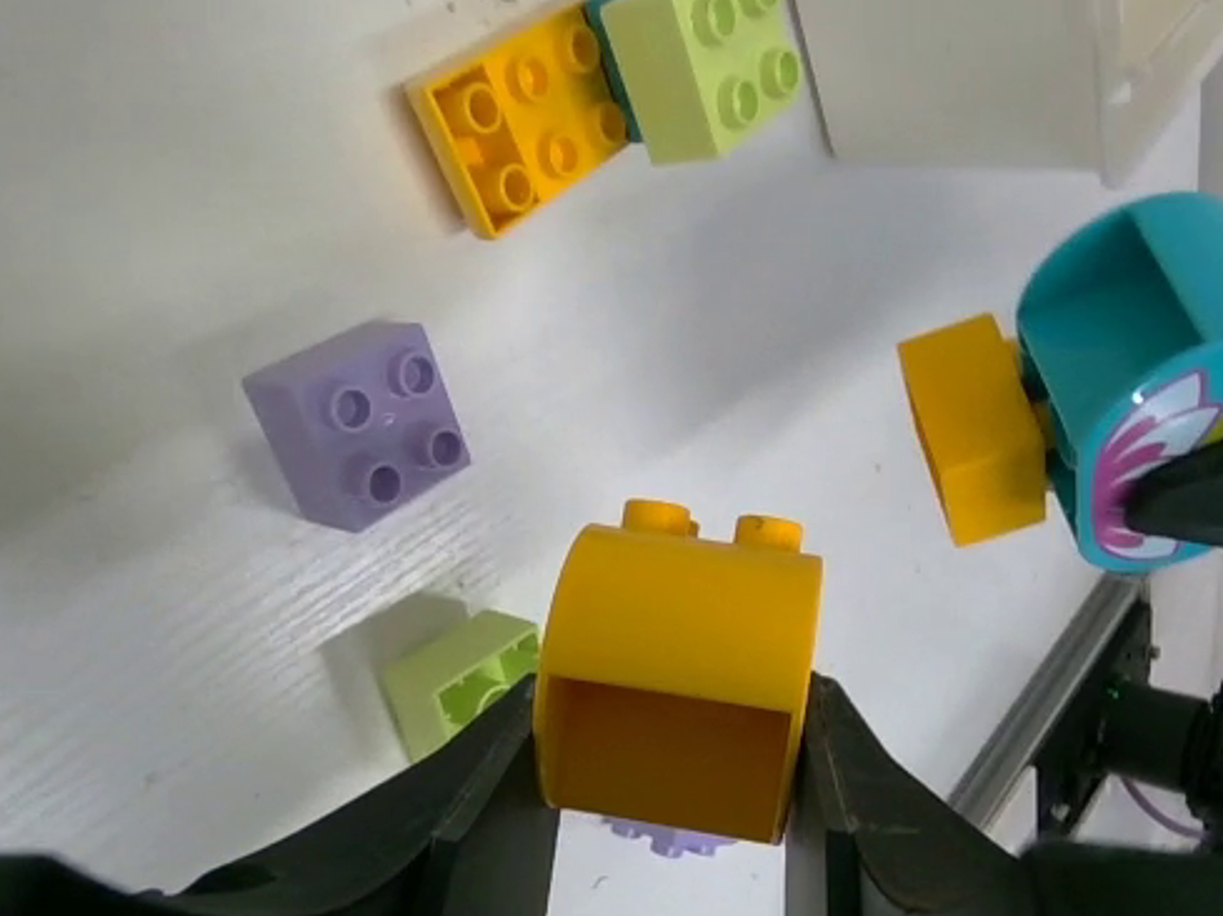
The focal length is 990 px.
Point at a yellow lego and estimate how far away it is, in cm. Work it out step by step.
Position in the image: (676, 656)
Endpoints: (545, 645), (807, 686)
Apparent span = √((807 - 545)² + (686 - 645)²) = 265 px
Actual span ≈ 3.1 cm
Distance from the camera = focal length · actual span / apparent span = 990 · 3.1 / 265 = 11.6 cm
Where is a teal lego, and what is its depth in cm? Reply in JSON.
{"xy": [1166, 334], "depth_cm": 14.4}
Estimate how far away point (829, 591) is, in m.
0.367
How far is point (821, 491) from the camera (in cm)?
35.2
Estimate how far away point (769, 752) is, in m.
0.126
